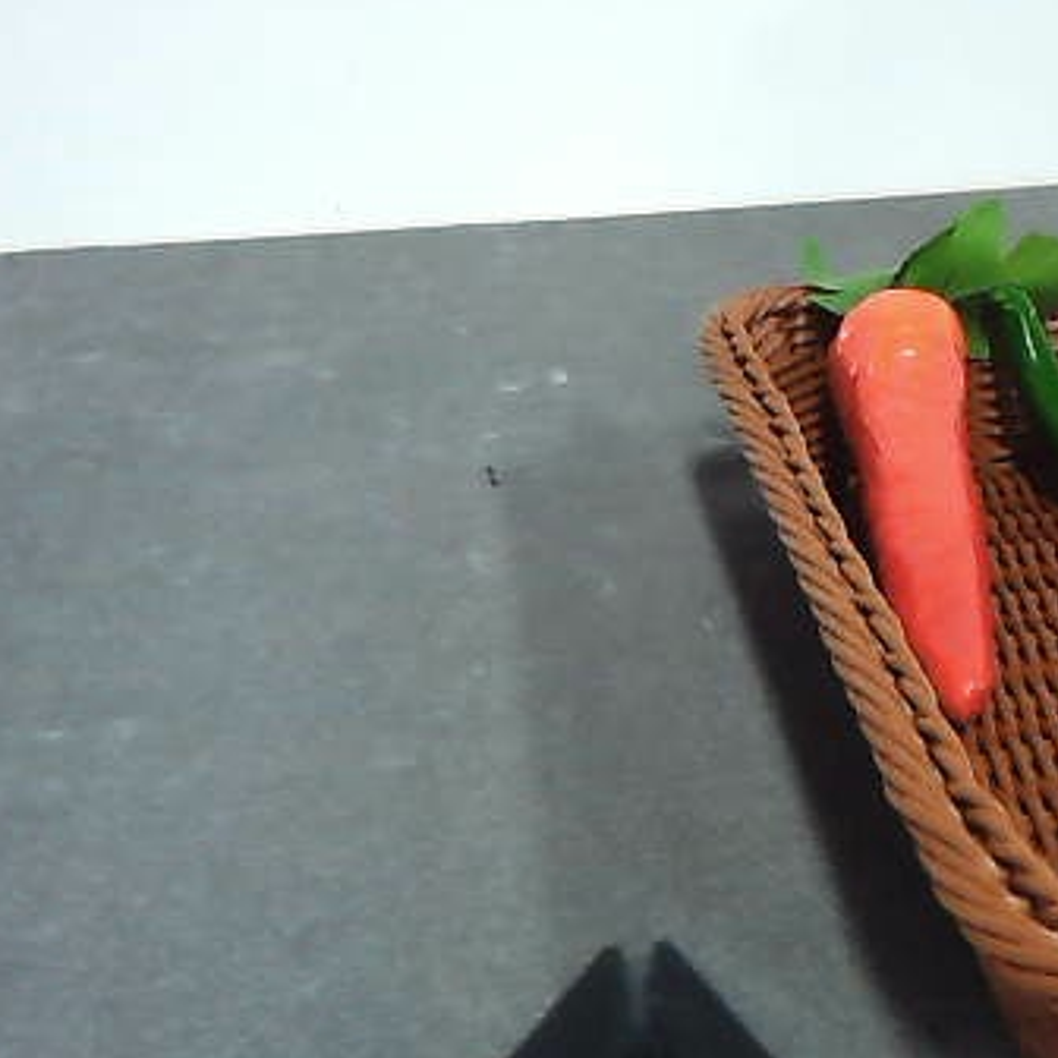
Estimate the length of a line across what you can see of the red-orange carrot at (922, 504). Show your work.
Physical size: about 2.8 cm
Opposite edges: (863, 511), (976, 498)
Size in the image = sqrt((976 - 863)^2 + (511 - 498)^2) = 114 px
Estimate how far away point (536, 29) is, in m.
0.67
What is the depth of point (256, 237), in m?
0.71
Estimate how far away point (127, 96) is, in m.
0.66
